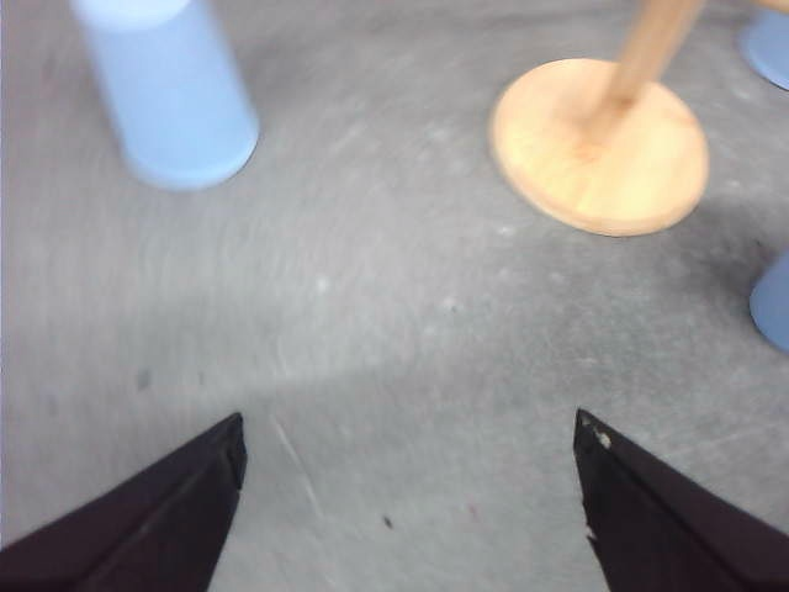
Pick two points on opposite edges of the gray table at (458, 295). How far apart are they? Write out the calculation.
True size ≈ 44.4 cm
Edges: (9, 295), (747, 295)
Size in pixels = 747 − 9 = 738 px
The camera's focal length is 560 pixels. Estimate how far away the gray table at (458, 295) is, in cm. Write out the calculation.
Distance = focal length × true size / size in pixels = 560 × 44.4 / 738 = 33.7 cm
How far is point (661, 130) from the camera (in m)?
0.400
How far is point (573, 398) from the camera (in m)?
0.321
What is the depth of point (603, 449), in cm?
10.9
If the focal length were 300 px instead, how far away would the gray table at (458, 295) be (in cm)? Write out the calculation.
Distance = focal length × true size / size in pixels = 300 × 44.4 / 738 = 18.0 cm
